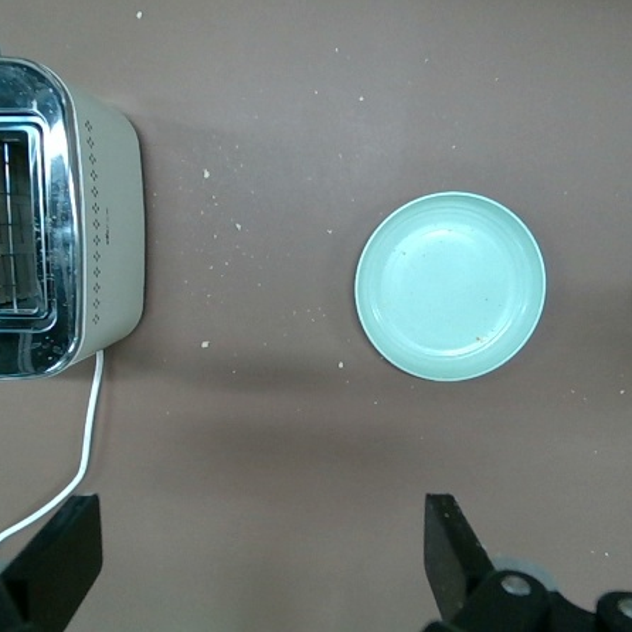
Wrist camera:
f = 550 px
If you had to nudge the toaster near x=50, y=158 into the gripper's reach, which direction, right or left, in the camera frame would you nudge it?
right

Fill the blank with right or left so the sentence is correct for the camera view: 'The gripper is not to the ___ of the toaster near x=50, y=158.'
left

